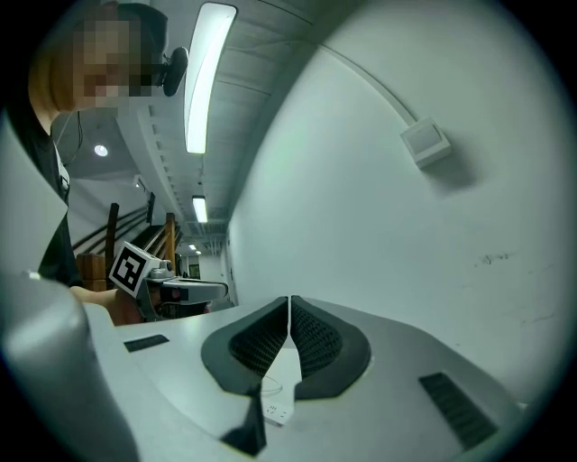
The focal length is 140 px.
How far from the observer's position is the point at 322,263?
52.4 cm

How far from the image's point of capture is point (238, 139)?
4.574 ft

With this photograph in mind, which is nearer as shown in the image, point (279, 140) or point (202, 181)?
point (279, 140)

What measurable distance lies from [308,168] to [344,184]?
0.722 feet

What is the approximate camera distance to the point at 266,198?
3.295ft

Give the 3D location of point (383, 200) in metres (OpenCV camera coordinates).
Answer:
(0.248, -0.078, 0.314)

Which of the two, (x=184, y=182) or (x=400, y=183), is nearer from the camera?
(x=400, y=183)

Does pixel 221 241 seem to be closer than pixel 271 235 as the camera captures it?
No

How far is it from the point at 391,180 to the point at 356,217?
0.146 metres

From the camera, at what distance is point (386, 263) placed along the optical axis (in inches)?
12.29

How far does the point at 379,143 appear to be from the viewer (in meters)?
0.300

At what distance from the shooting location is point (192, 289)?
170mm

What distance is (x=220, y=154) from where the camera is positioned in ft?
5.063

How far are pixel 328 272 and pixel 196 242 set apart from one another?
411.2cm

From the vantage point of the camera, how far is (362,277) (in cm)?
37.3

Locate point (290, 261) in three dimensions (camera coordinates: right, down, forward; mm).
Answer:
(5, 172, 737)

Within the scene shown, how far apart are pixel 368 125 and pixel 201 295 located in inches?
22.62
